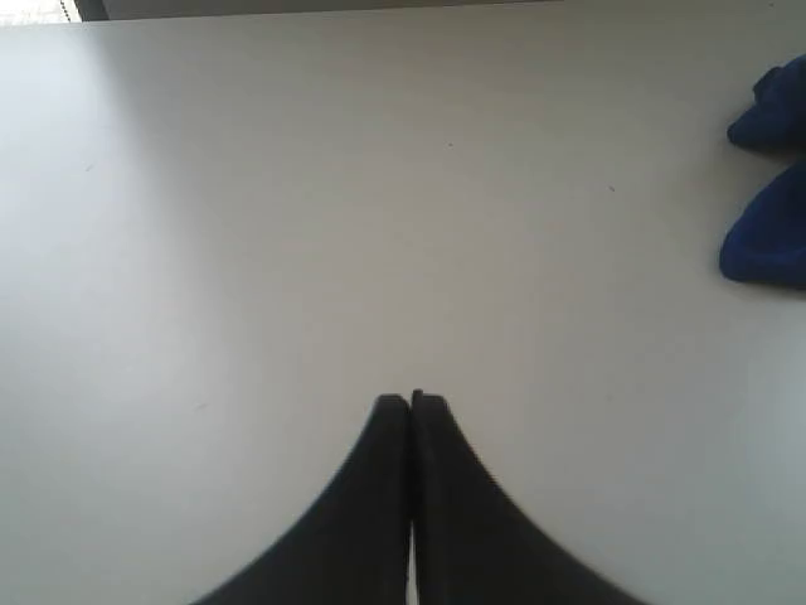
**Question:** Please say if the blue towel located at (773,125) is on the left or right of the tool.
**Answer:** From what I can see, right.

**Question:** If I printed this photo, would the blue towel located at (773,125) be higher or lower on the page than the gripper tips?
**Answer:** In the photo, the blue towel located at (773,125) appears higher than the gripper tips.

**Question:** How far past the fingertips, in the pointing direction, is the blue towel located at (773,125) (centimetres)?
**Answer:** 31.5 centimetres more.

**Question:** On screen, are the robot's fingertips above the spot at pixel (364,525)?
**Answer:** Yes.

